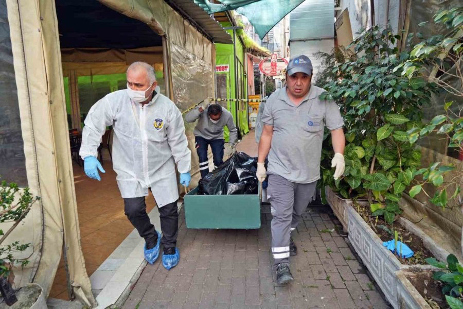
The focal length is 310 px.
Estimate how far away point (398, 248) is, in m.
2.506
